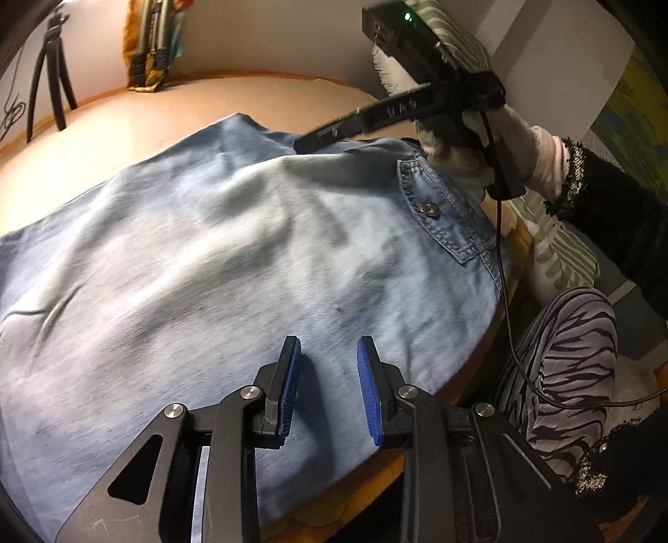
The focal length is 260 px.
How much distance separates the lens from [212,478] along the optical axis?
0.04m

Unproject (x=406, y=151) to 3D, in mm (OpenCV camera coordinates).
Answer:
(75, -123, 224)

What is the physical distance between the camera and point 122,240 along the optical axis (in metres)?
0.12

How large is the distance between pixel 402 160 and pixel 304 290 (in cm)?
16.4

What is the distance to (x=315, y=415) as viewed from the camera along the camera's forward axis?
10.8 cm

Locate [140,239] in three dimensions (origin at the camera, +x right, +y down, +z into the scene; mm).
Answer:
(-116, -23, 124)

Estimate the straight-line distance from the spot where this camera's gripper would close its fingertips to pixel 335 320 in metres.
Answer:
0.01

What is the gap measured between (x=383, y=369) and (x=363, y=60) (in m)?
0.79

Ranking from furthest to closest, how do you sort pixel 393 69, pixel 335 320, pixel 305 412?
1. pixel 393 69
2. pixel 335 320
3. pixel 305 412

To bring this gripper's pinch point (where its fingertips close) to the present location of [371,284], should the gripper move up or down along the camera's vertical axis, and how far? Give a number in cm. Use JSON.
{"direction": "up", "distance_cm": 3.0}

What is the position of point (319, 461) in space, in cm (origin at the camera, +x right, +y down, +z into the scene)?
(-0.5, 8.5, 9.6)

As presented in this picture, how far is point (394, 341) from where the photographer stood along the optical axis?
0.14 m

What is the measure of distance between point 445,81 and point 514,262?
0.869 ft

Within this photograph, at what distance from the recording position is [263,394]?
77mm

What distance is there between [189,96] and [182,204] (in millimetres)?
256

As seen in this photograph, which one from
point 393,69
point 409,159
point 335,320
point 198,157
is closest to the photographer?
point 335,320

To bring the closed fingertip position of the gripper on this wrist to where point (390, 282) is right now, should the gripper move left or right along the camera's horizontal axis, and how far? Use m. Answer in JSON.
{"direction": "right", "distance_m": 0.038}

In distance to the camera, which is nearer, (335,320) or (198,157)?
(335,320)

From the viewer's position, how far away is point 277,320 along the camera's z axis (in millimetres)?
126

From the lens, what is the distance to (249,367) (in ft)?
0.35

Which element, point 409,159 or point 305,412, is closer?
point 305,412

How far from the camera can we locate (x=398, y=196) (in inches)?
8.18

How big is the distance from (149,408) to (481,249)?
0.27 meters

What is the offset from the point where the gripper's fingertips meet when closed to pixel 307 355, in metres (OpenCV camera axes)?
(-0.011, 0.004, -0.007)

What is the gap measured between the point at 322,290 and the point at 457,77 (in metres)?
0.17

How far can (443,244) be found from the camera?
0.19 metres

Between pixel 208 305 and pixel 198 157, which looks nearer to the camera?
pixel 208 305
